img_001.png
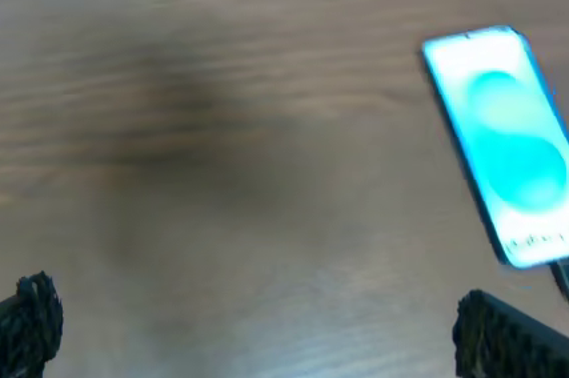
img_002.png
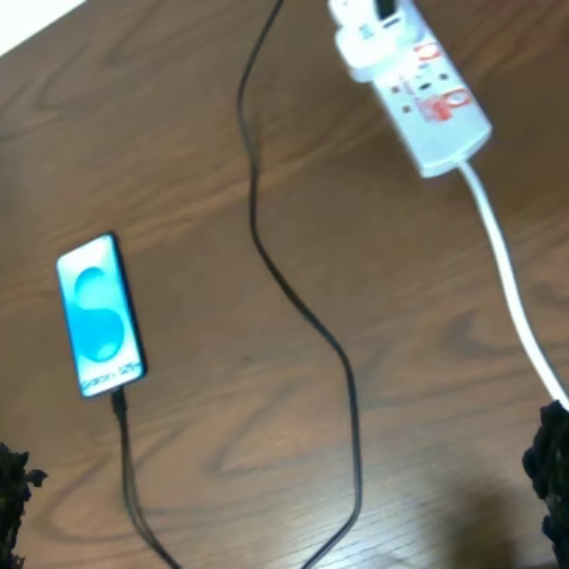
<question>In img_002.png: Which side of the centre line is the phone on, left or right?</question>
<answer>left</answer>
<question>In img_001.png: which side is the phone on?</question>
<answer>right</answer>
